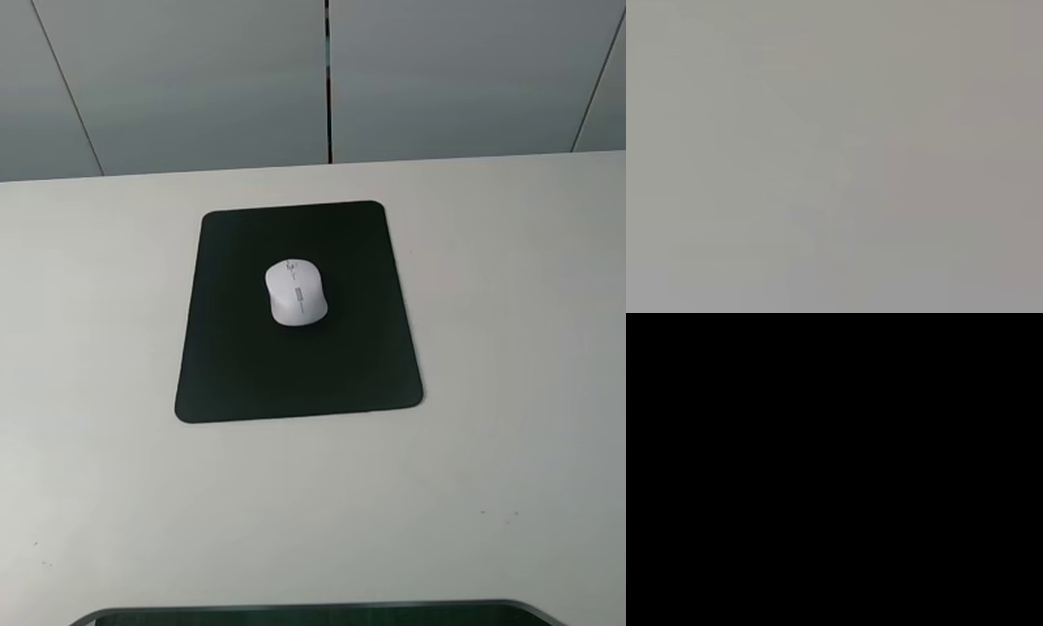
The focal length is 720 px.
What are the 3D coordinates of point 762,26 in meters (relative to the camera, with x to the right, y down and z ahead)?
(-0.047, -0.084, 0.461)

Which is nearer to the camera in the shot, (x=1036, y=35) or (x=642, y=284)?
(x=642, y=284)

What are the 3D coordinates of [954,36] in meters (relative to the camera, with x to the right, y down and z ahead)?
(0.075, -0.075, 0.444)

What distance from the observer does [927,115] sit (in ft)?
1.358

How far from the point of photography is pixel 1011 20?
1.469ft

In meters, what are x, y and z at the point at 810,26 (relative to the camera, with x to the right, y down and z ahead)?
(-0.016, -0.083, 0.457)

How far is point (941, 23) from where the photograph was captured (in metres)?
0.450

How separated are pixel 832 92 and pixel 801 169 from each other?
55 mm

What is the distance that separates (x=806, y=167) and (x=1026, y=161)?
12.1cm

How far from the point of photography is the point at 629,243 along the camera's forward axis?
1.265 feet

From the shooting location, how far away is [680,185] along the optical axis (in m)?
0.402

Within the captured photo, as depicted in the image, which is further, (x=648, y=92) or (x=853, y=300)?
(x=648, y=92)

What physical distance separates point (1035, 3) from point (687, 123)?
0.759ft

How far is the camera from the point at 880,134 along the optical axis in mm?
409

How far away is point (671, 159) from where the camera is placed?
411mm

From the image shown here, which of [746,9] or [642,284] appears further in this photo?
[746,9]

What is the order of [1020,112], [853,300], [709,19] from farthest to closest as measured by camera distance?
[709,19], [1020,112], [853,300]

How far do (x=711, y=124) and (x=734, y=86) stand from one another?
0.029 m

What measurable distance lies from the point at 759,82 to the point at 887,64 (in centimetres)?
7.9

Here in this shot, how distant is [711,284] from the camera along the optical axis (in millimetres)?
371

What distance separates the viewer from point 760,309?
0.363 m

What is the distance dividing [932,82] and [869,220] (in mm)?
98

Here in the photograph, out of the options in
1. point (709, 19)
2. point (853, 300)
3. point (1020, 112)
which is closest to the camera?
point (853, 300)
